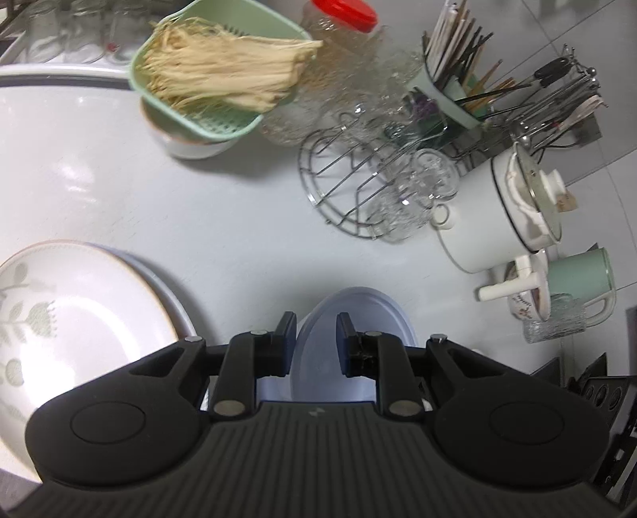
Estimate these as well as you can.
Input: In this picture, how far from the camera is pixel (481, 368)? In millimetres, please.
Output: Around 77 millimetres.
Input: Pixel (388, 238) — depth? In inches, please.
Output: It's roughly 15.8 inches from the lens.
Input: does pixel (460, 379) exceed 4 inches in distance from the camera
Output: Nope.
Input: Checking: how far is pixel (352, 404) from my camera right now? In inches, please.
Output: Around 2.4 inches.
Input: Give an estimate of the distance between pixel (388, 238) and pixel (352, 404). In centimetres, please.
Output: Just about 35.4 centimetres.
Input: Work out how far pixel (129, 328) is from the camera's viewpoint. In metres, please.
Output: Roughly 0.199 metres from the viewpoint.
